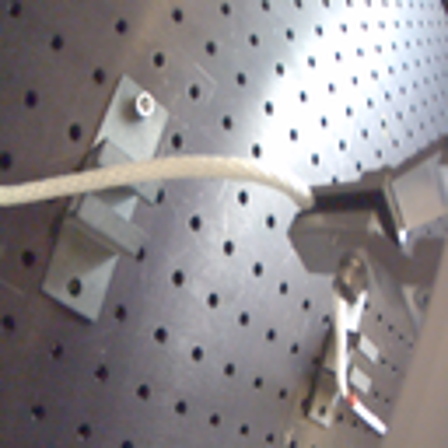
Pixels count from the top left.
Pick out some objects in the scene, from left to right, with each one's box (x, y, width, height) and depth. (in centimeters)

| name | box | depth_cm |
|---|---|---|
| white cable connector | [0, 154, 315, 56] | 12.9 |
| gray metal bracket | [42, 77, 126, 245] | 13.7 |
| silver screw | [136, 91, 18, 28] | 17.2 |
| gray metal bracket | [308, 329, 70, 98] | 25.3 |

